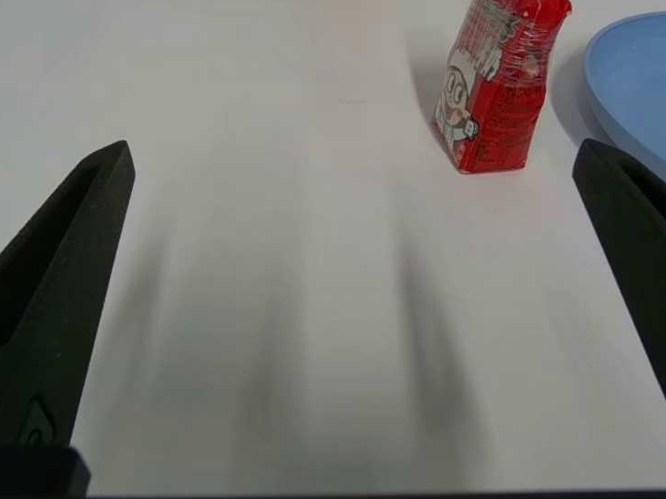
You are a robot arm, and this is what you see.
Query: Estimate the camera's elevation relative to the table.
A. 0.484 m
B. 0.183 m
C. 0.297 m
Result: B
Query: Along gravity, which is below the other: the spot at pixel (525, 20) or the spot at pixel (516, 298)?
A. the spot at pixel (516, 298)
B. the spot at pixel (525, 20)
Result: A
